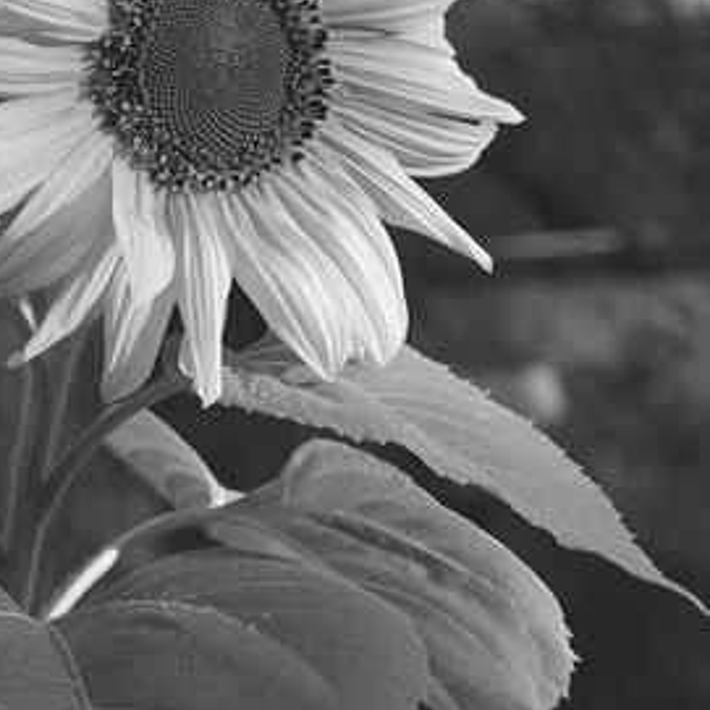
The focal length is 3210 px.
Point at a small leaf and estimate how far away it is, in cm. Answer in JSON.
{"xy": [446, 438], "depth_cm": 73.1}
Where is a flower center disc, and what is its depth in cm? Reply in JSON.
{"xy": [210, 64], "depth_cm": 75.2}
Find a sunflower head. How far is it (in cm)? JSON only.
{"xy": [197, 64], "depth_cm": 74.9}
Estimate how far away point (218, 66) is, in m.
0.75
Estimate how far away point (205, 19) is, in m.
0.75
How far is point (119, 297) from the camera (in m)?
0.72
